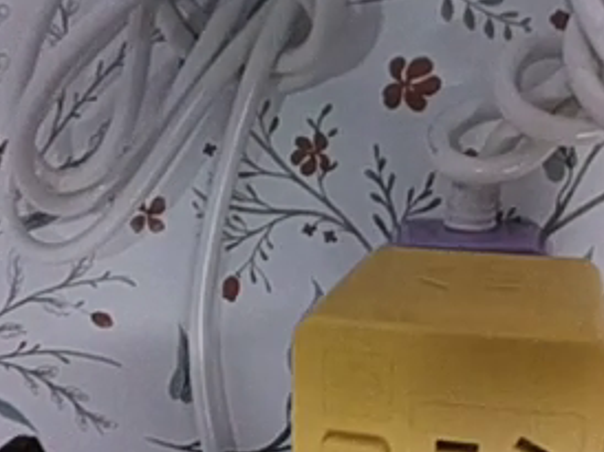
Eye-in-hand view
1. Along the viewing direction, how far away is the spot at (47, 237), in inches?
9.9 inches
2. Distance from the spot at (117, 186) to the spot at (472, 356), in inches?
5.2 inches
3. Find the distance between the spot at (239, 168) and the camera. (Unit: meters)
0.229 meters
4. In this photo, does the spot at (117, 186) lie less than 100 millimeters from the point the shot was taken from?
No
